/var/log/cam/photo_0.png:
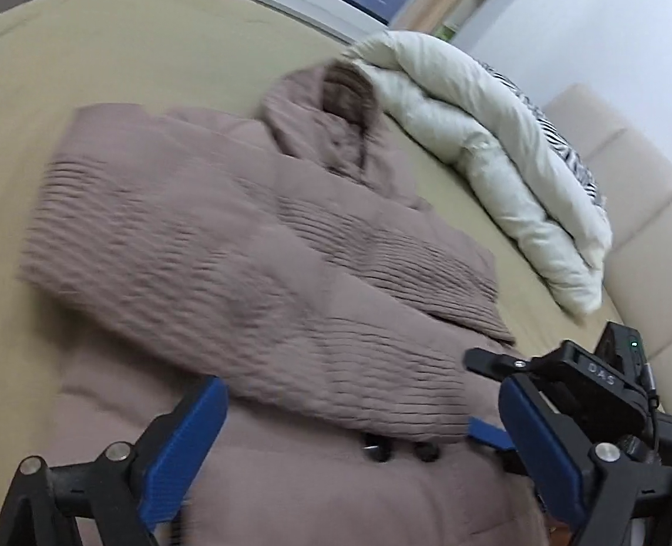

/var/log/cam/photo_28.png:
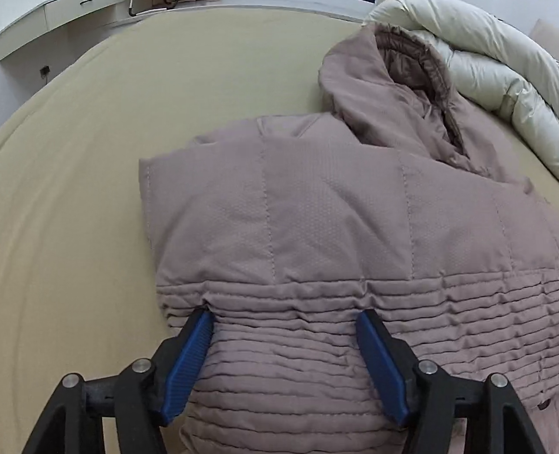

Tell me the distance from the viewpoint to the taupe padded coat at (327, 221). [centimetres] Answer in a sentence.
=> Looking through the camera, the taupe padded coat at (327, 221) is about 11.7 cm away.
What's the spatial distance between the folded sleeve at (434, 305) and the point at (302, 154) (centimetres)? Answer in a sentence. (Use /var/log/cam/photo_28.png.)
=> A straight line from the folded sleeve at (434, 305) to the point at (302, 154) would be 10.0 cm long.
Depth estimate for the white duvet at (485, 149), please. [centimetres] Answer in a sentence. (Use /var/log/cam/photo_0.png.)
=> The camera sees the white duvet at (485, 149) at a depth of 74.1 cm.
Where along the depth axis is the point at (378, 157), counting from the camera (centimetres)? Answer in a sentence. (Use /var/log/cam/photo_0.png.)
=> Looking through the camera, the point at (378, 157) is about 49.9 cm away.
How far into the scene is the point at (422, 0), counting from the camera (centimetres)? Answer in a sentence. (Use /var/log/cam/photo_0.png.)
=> Along the camera's viewing axis, the point at (422, 0) is 215.0 cm out.
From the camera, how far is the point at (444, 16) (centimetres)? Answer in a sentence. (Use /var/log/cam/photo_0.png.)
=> The point at (444, 16) has a depth from the camera of 219.9 cm.
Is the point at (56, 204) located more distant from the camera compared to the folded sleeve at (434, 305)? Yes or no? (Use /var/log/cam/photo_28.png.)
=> yes
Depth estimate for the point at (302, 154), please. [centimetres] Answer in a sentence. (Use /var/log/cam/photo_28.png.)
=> Relative to the camera, the point at (302, 154) sits at a depth of 13.0 cm.
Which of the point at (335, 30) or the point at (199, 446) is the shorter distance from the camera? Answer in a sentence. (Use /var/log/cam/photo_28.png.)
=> Between the point at (335, 30) and the point at (199, 446), the one closer to the camera is the point at (199, 446).
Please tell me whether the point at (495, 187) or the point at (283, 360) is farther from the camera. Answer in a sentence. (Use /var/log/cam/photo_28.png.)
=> Seen from the camera, of the point at (495, 187) and the point at (283, 360) the further one is the point at (495, 187).
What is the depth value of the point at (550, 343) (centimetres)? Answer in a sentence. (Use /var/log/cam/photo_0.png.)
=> The depth at the point at (550, 343) is 51.7 cm.
